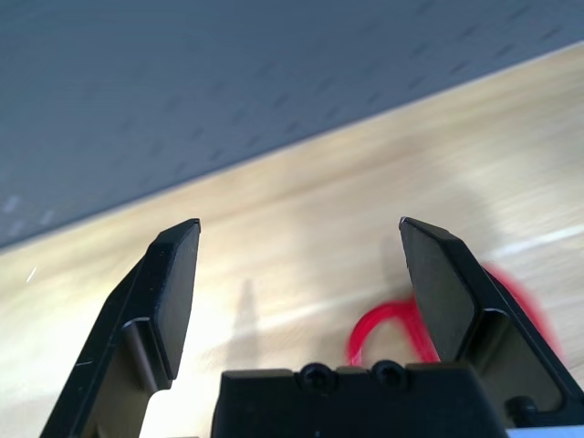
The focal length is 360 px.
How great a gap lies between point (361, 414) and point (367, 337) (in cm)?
14.1

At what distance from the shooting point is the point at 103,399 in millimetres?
65

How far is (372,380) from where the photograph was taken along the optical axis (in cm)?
6.1

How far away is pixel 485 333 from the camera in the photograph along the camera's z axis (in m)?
0.084

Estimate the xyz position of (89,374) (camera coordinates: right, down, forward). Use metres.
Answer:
(-0.037, 0.029, 0.066)

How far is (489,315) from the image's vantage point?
0.082m

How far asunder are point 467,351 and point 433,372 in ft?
0.111

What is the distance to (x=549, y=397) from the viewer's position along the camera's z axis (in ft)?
0.222

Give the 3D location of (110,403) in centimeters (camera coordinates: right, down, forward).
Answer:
(-3.4, 3.5, 6.8)

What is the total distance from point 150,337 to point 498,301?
8.1 centimetres

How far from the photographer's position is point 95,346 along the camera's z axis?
72mm

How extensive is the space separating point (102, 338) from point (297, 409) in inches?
1.71

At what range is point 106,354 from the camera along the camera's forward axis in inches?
2.76

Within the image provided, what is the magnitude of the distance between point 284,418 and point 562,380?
0.053 m

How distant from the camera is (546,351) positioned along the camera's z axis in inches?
2.83

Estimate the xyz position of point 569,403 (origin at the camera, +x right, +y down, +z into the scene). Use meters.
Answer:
(0.050, 0.033, 0.064)

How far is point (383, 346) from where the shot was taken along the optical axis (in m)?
0.187
